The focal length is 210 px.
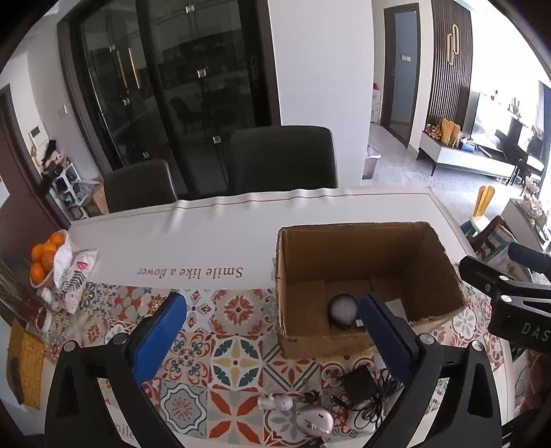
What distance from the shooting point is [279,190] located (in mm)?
737

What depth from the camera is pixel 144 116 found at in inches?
47.12

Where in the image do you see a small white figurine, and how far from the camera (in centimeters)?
[275, 401], 23.5 centimeters

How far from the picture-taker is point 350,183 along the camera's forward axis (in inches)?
60.76

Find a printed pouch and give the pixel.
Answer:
(74, 275)

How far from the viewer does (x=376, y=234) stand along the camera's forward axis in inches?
10.92

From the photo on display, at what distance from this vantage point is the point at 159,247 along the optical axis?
1.608 ft

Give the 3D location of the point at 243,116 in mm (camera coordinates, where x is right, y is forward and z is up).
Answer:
(-196, 1257, 786)

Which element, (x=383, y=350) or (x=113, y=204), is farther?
(x=113, y=204)

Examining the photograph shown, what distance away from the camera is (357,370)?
0.812 ft

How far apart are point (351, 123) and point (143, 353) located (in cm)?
147.6

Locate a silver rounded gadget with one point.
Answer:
(315,418)

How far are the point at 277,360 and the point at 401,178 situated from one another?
7.027 ft

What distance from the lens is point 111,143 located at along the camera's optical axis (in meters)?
1.293

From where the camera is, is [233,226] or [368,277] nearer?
[368,277]

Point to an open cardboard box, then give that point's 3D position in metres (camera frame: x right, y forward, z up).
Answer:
(365,229), at (0.126, 0.271, 0.007)

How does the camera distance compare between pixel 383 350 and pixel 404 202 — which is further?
pixel 404 202

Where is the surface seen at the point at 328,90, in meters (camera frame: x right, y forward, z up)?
(0.329, 1.031, 0.863)

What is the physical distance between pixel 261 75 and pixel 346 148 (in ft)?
2.446

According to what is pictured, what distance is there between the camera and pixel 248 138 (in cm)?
67.4

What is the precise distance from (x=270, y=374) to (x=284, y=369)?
23 mm

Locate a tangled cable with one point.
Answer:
[357,384]
